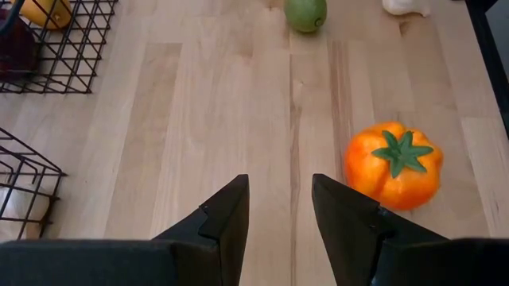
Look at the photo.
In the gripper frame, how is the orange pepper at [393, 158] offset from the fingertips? 0.100 metres right / 0.025 metres down / 0.095 metres forward.
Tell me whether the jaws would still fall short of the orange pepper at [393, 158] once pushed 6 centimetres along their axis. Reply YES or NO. YES.
